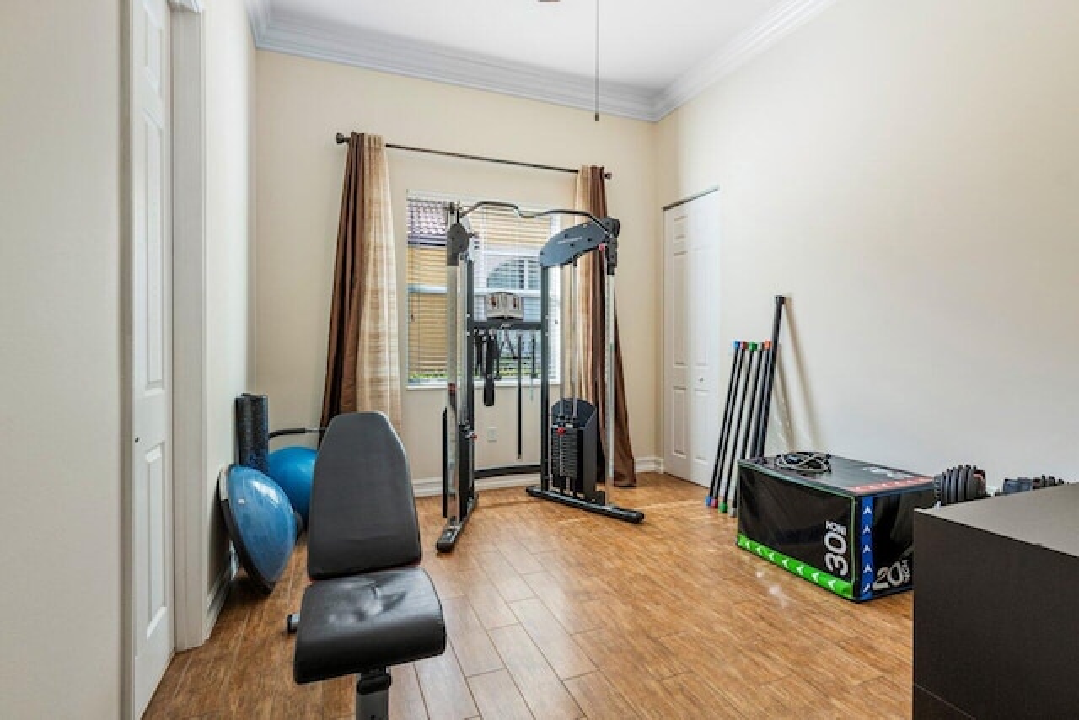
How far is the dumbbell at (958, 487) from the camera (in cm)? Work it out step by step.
Endpoints: (936, 489), (986, 479)
True size ≈ 20.6 cm
Size in pixels = √((986 - 936)² + (489 - 479)²) = 51 px
Focal length ≈ 550 px
Depth = focal length · true size / size in pixels = 550 · 20.6 / 51 = 222.2 cm
